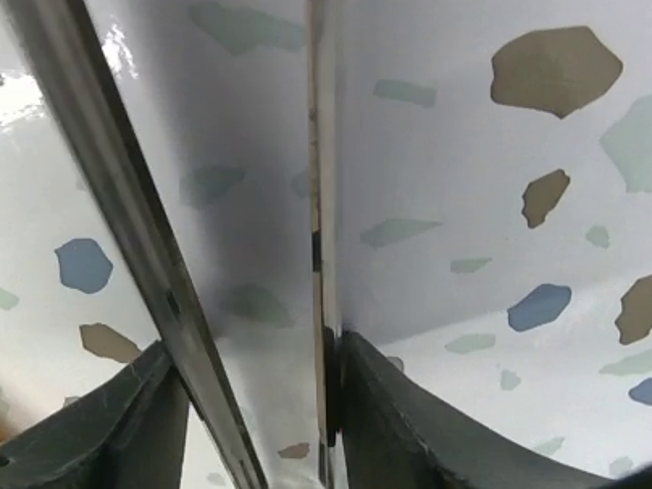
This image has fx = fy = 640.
Which one is deeper in the image, pixel 486,415 or pixel 330,183?
pixel 486,415
Estimate how far from the lens pixel 439,486 is.
6.6 cm
What is the distance between the camera and pixel 247,447?
16.9 cm
Could you estimate how far pixel 196,139 is from the camera?
11.2 cm
I need to know if pixel 168,410 is closer than 30 cm to the camera. Answer yes or no.
yes
distance from camera to pixel 179,220?
12.4 cm
